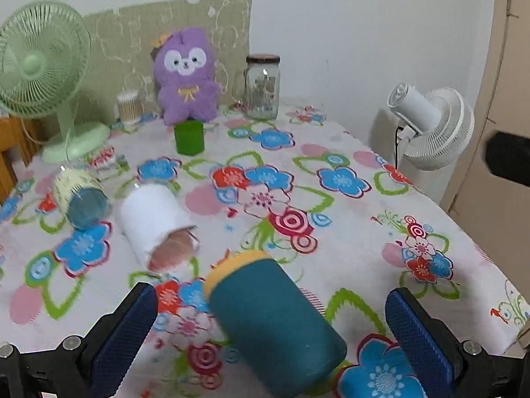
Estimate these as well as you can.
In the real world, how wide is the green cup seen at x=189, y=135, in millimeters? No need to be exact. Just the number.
50

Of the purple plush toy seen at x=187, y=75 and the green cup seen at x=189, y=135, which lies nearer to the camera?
green cup

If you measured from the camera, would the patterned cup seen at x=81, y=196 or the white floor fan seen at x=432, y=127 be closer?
patterned cup

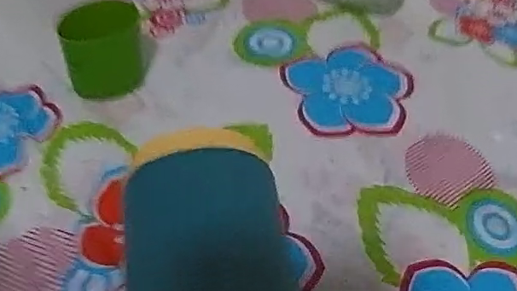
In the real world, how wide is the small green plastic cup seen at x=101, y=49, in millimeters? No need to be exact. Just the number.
49

